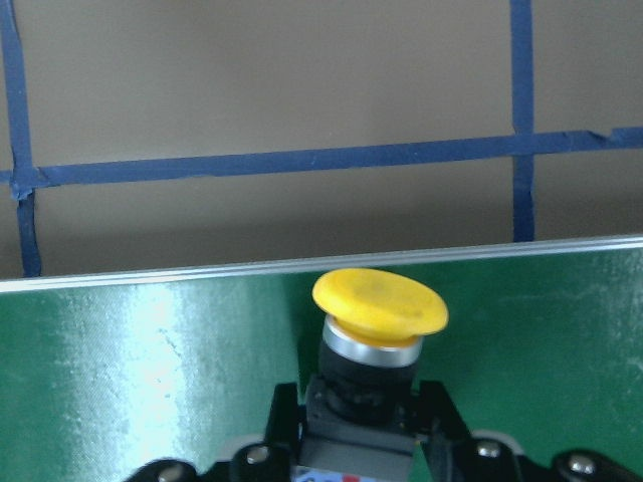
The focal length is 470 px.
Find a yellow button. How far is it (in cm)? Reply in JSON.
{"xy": [383, 308], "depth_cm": 13.8}
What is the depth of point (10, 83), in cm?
22.7
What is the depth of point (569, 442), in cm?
16.6
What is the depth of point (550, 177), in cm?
22.5
